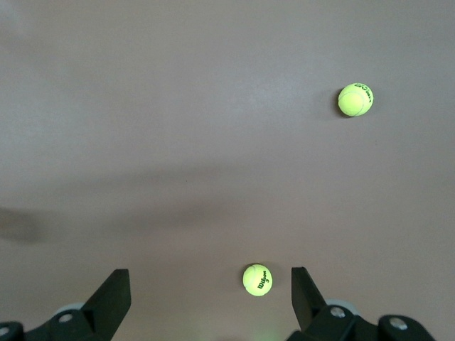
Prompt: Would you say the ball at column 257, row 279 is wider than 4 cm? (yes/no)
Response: yes

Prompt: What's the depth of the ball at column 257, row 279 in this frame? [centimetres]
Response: It's about 61.1 cm away.

